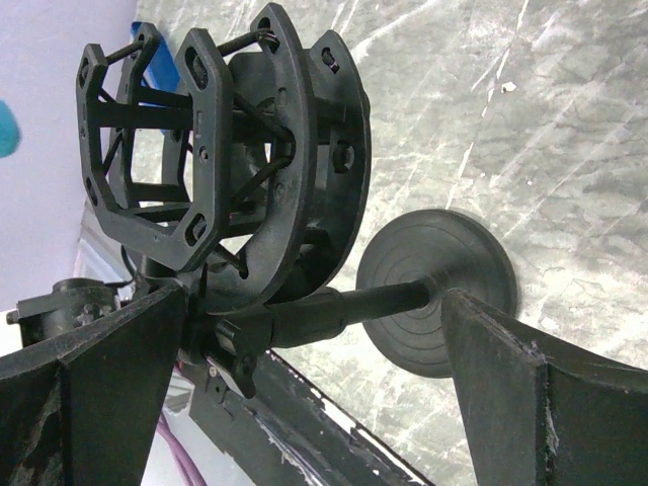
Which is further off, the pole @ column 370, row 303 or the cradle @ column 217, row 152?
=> The pole, it's more distant.
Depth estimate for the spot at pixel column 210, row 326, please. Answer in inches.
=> That's 5.7 in.
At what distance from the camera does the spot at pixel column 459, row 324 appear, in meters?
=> The depth is 0.128 m.
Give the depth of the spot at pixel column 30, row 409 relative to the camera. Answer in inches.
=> Roughly 2.9 in.
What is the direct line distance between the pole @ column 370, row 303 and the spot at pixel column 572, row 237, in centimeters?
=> They're about 12.1 cm apart.
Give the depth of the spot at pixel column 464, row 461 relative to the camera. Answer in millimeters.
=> 278 mm, roughly.
